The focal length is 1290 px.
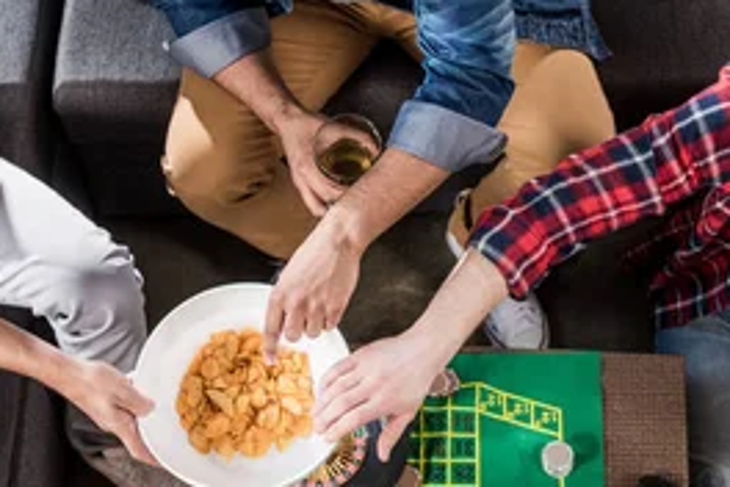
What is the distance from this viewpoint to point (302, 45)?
2.22 meters

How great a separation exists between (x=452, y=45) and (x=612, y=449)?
24.6 inches

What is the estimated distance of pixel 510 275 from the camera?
178cm

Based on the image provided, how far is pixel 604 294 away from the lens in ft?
8.43

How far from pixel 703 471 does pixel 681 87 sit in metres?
0.67

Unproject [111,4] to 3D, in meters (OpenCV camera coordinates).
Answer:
(-0.45, -0.43, 2.32)

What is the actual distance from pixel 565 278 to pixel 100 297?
0.97 m

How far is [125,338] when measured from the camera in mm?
2131

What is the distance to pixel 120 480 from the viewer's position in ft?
7.47

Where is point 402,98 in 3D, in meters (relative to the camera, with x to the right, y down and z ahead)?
(0.06, -0.25, 2.24)

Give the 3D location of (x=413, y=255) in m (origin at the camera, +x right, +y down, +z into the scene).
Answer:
(0.10, 0.03, 2.63)

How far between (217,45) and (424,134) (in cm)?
42

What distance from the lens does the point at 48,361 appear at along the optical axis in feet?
5.88

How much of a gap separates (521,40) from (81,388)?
0.95 metres

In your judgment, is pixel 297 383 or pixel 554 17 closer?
pixel 297 383

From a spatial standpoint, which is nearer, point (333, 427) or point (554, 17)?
point (333, 427)

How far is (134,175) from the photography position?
2502 mm

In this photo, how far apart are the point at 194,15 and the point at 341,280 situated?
57 cm

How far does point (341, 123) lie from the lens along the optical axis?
2.05 m

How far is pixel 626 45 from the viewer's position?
2259mm
